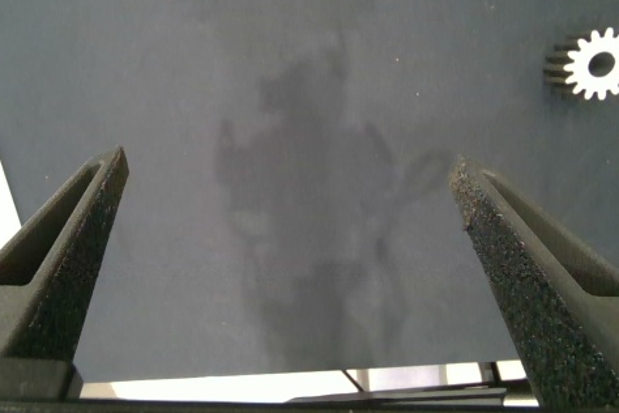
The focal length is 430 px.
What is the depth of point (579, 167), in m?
0.298
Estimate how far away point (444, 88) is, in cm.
29.5
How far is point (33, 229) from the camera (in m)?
0.089
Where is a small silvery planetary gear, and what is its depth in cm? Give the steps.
Pixel: (588, 67)
Edges: (582, 35), (604, 97)
Size in the image = √((604 - 582)² + (97 - 35)²) = 66 px
Real size ≈ 4.1 cm
Distance from the camera = focal length · real size / size in the image = 430 · 4.1 / 66 = 26.7 cm
